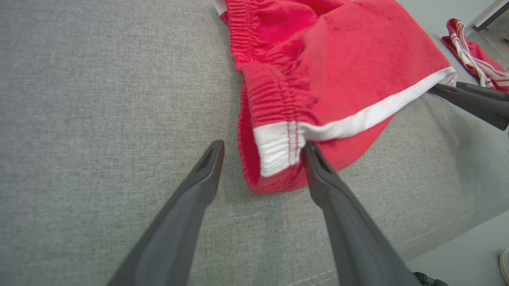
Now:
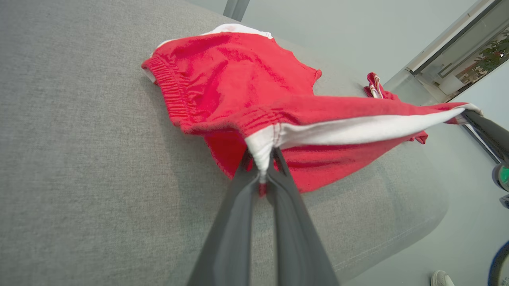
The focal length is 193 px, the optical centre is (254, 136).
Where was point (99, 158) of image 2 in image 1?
[204, 104]
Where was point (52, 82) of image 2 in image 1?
[143, 29]
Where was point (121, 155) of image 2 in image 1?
[224, 101]
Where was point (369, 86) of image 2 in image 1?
[449, 36]
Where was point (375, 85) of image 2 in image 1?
[457, 33]
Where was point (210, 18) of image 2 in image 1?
out of view
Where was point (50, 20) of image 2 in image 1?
out of view
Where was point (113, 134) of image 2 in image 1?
[212, 79]
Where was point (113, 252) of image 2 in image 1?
[234, 199]
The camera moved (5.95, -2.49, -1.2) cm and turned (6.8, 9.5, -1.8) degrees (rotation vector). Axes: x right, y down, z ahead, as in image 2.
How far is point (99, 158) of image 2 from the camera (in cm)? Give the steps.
In image 1: (204, 104)
Lens distortion: small
With the camera's turn undone = (204, 104) rotated by (-6.8, -9.5, 1.8) degrees = (170, 124)
Shift in x = 170 − 99 = 71 px
Pixels from centre = 170 − 254 = -84 px
Depth = (focal length × move right − pixels from centre × move ahead) ÷ shift = (193 × 5.95 − (-84) × (-1.2)) ÷ 71 = (1148.35 − 100.8) ÷ 71 = 1047.55 ÷ 71 = 14.8 cm
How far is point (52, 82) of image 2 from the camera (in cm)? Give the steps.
In image 1: (143, 29)
Lens distortion: too large to triangulate
Estimated depth ≈ 15.1 cm
